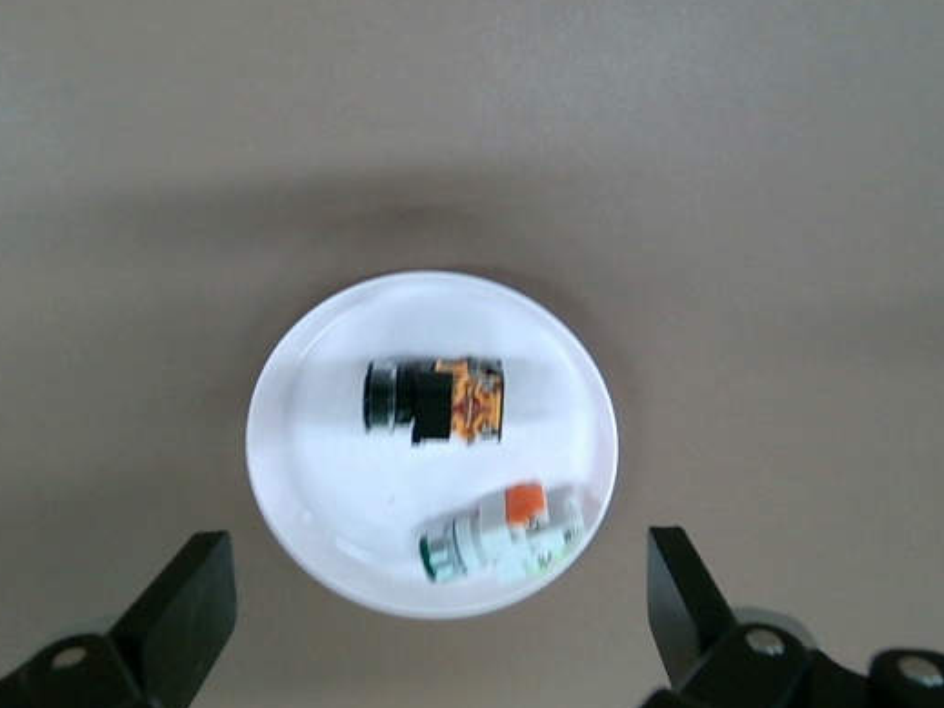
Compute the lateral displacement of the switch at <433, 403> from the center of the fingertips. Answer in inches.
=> 0.5 inches left, more or less.
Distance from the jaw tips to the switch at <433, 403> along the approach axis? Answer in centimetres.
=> Still 17.0 centimetres.
